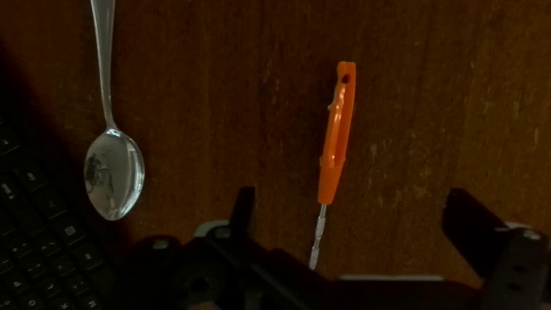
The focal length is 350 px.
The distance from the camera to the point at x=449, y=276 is 0.287 meters.
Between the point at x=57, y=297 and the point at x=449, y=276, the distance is 0.317 meters.
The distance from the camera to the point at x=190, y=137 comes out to 0.265 meters.
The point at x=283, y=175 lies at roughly 0.269 meters from the camera.
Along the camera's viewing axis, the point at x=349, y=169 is 0.267 meters out.
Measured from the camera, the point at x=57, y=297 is 0.275 meters away.
